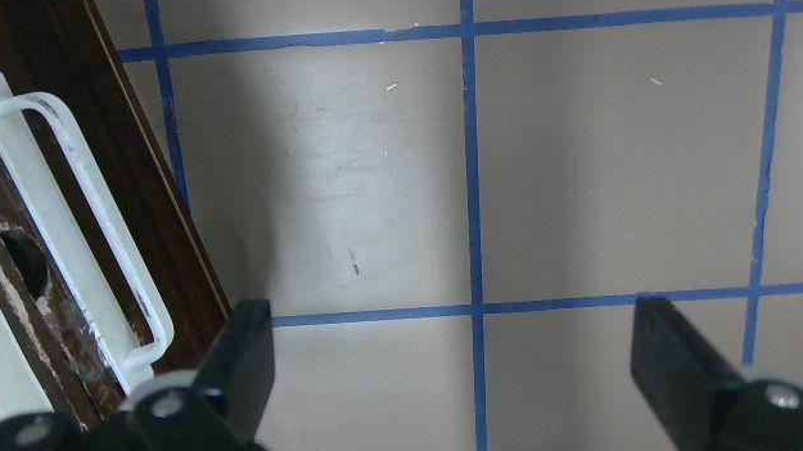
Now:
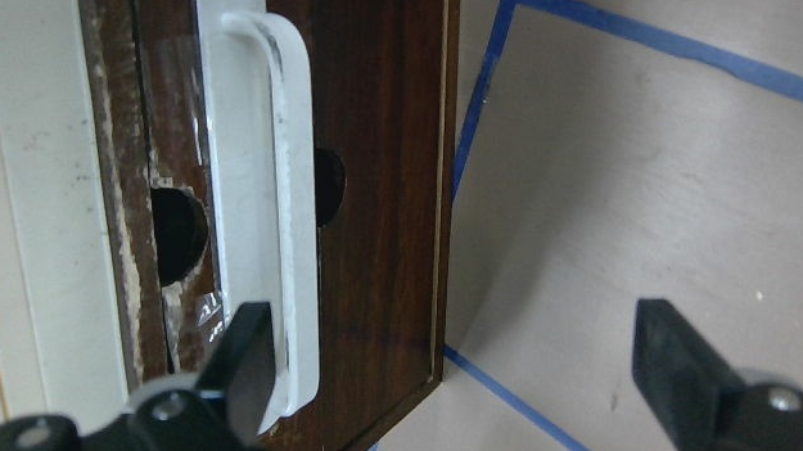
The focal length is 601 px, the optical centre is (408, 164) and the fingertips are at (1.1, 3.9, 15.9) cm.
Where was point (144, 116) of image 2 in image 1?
out of view
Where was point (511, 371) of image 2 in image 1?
[290, 299]
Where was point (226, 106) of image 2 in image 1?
[22, 163]
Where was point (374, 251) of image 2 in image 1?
[155, 257]
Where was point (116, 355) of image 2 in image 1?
[23, 357]
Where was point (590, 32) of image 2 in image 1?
[223, 56]
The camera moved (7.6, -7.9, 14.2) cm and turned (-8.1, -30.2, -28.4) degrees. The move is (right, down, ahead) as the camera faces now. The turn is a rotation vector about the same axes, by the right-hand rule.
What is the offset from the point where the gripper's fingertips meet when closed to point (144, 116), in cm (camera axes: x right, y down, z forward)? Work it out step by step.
Same point in image 1: out of view, so can't triangulate
Depth by eye ~ 20.3 cm
Right of the camera = (x - centre x) * depth / focal length = (144 - 408) * 20.3 / 601 = -8.9 cm
Down from the camera = (y - centre y) * depth / focal length = (116 - 164) * 20.3 / 601 = -1.6 cm
From the fingertips = (right, down, depth) - fingertips = (-8.9, -1.6, 20.3) - (1.1, 3.9, 15.9) = (-10.0, -5.5, 4.4) cm
Between the fingers? no
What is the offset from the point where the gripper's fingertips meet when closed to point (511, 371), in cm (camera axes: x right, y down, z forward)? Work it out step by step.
Same point in image 1: (290, 299)
Lens distortion: small
With the camera's turn undone = (290, 299) rotated by (8.1, 30.2, 28.4) degrees = (572, 222)
Shift in y = 222 - 371 = -149 px
Pixels from centre = 222 - 164 = 58 px
Depth = (focal length * move down - pixels from centre * move ahead) / shift = (601 * (-7.9) - 58 * 14.2) / (-149) = (-4747.9 - 823.6) / (-149) = -5571.5 / (-149) = 37.4 cm
Right of the camera = (x - centre x) * depth / focal length = (511 - 408) * 37.4 / 601 = 6.4 cm
Down from the camera = (y - centre y) * depth / focal length = (371 - 164) * 37.4 / 601 = 12.9 cm
From the fingertips = (right, down, depth) - fingertips = (6.4, 12.9, 37.4) - (1.1, 3.9, 15.9) = (5.3, 9.0, 21.5) cm
Between the fingers? no
